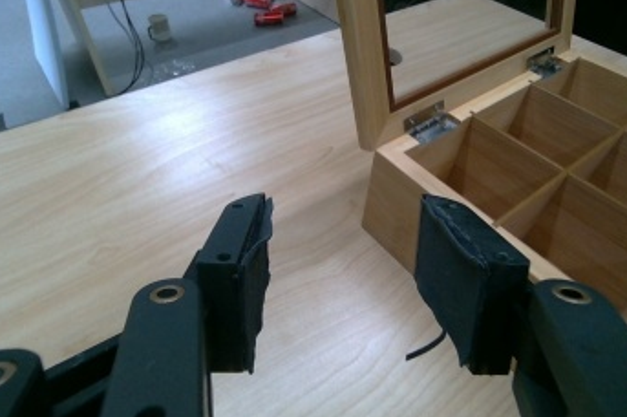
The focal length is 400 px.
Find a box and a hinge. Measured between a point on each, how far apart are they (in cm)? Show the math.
Box: pixel (481, 103), depth ≈ 27.5 cm
Hinge: pixel (430, 123), depth ≈ 25.9 cm
Offset across the image ≈ 4.4 cm
Depth offset = 27.5 − 25.9 = 1.6 cm
Total distance = √(offset across the image² + depth offset²) = √(4.4² + 1.6²) = 4.7 cm
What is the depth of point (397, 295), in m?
0.257
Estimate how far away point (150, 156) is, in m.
0.344
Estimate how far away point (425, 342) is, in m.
0.236
